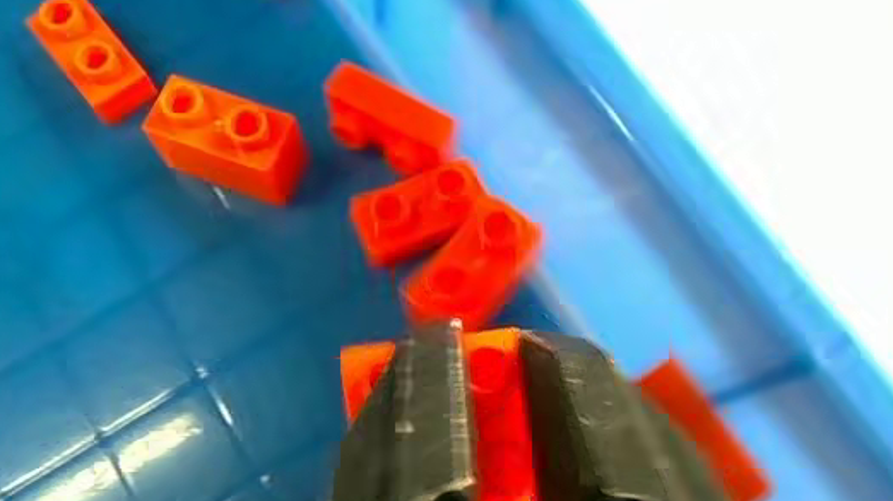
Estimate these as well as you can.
Query: longest dimension the larger orange block at (67, 24)
Give it in cm. Digits only.
Result: 3.4
Query: I need the width of the larger orange block at (67, 24). Give it in cm. Digits only.
Result: 1.5
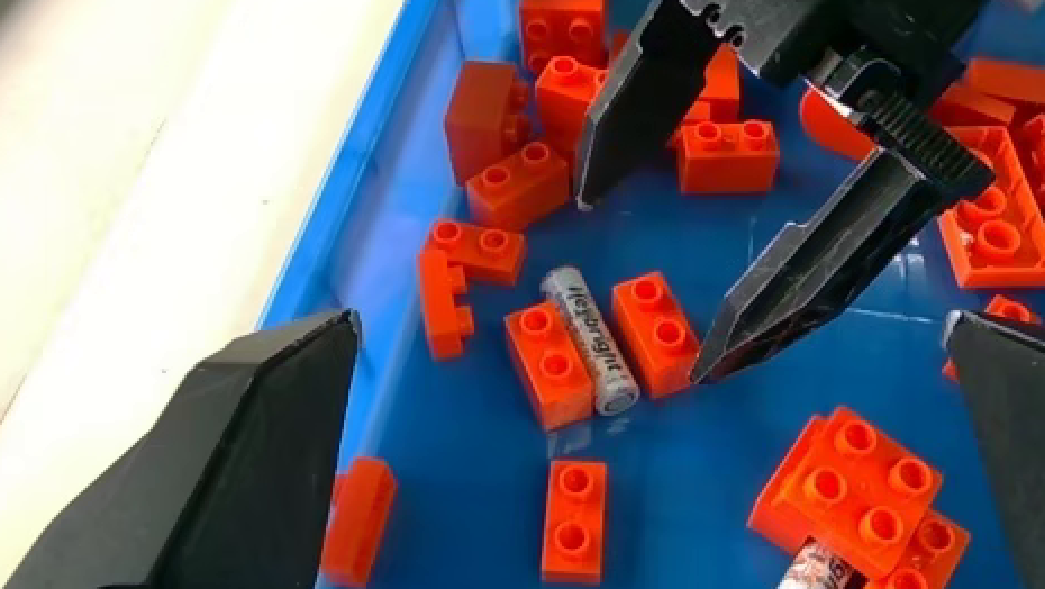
Query: longest dimension the orange brick at (659, 338)
Give it in cm. Digits only.
Result: 3.3
Query: I need the width of the orange brick at (659, 338). Give it in cm. Digits only.
Result: 1.7
